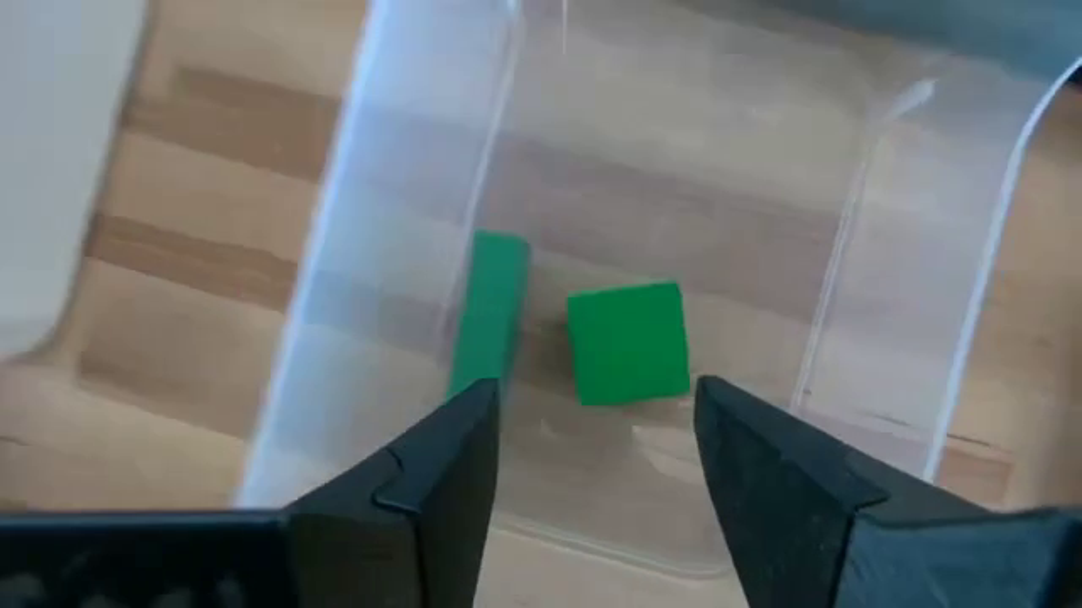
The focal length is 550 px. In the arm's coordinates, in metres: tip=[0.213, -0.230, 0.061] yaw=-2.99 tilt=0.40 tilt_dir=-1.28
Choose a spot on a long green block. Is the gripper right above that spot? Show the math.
Long green block: pixel (491, 321)
Where the gripper would land: (600, 380)
Gap right in the picture ~ -0.030 m
Gap up in the picture ~ 0.016 m
Picture right, in the arm's axes = (cos(yaw), sin(yaw)) = (cos(-2.99), sin(-2.99)) = (-0.989, -0.151)
Picture up, in the arm's axes = (-sin(yaw), cos(yaw)) = (0.151, -0.989)
Move = gap right * picture right + gap up * picture up = -0.030 * (-0.989, -0.151) + 0.016 * (0.151, -0.989) = (0.032, -0.011) m
Target = tip + move = (0.213, -0.230) + (0.032, -0.011) = (0.245, -0.241) m
Distance to move = sqrt(0.032**2 + (-0.011)**2) = 0.034 m
Lined up (within 0.02 m)? 0.034 >= 0.02, so no
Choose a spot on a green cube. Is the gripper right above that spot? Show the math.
Green cube: pixel (629, 343)
Where the gripper would land: (600, 380)
Gap right in the picture ~ 0.008 m
Gap up in the picture ~ 0.010 m
Picture right, in the arm's axes = (cos(yaw), sin(yaw)) = (cos(-2.99), sin(-2.99)) = (-0.989, -0.151)
Picture up, in the arm's axes = (-sin(yaw), cos(yaw)) = (0.151, -0.989)
Move = gap right * picture right + gap up * picture up = 0.008 * (-0.989, -0.151) + 0.010 * (0.151, -0.989) = (-0.006, -0.011) m
Target = tip + move = (0.213, -0.230) + (-0.006, -0.011) = (0.207, -0.241) m
Distance to move = sqrt((-0.006)**2 + (-0.011)**2) = 0.013 m
Lined up (within 0.02 m)? 0.013 < 0.02, so yes
